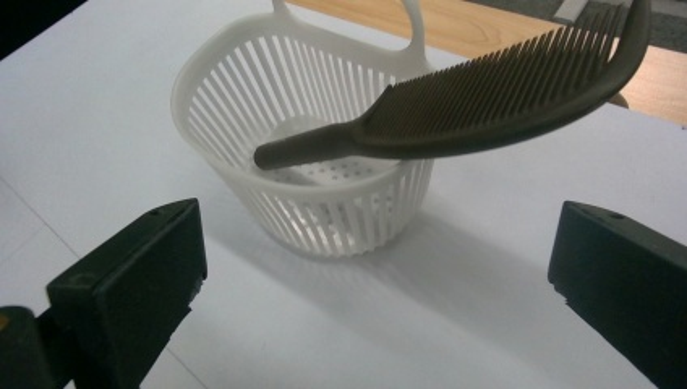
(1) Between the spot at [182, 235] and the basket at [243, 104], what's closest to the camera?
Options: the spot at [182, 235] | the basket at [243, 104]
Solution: the spot at [182, 235]
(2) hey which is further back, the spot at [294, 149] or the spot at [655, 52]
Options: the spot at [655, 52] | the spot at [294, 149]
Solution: the spot at [655, 52]
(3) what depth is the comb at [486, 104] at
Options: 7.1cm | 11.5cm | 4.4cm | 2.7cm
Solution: 11.5cm
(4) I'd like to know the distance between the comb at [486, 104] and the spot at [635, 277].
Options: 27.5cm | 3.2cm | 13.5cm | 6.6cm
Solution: 6.6cm
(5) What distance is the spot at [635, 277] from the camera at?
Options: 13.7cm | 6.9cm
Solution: 6.9cm
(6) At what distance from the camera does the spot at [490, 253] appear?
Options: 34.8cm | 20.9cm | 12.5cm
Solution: 20.9cm
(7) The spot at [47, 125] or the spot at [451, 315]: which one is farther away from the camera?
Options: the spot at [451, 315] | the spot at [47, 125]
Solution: the spot at [47, 125]
